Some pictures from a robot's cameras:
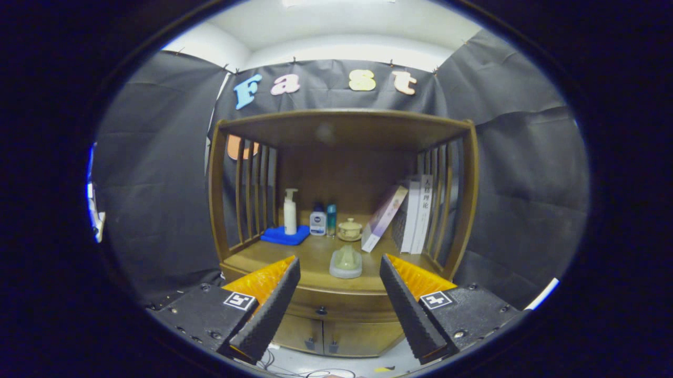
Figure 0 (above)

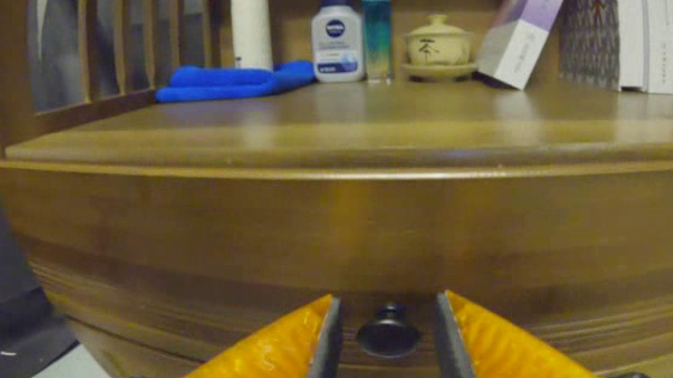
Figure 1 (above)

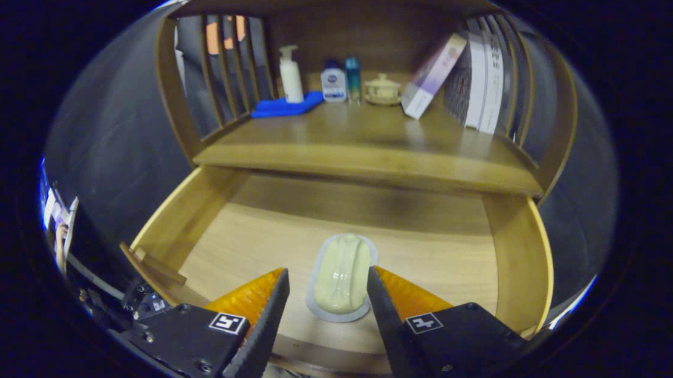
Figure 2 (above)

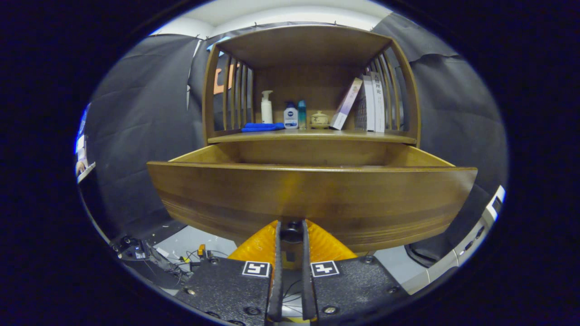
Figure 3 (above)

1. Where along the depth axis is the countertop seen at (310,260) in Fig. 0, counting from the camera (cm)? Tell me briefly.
40.7 centimeters.
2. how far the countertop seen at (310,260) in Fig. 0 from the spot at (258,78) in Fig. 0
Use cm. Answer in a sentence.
I'd say 147.8 centimeters.
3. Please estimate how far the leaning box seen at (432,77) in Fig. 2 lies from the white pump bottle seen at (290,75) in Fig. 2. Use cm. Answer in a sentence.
That's roughly 32.1 centimeters.
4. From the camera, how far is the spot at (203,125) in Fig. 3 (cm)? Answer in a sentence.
I'd say 33.1 centimeters.
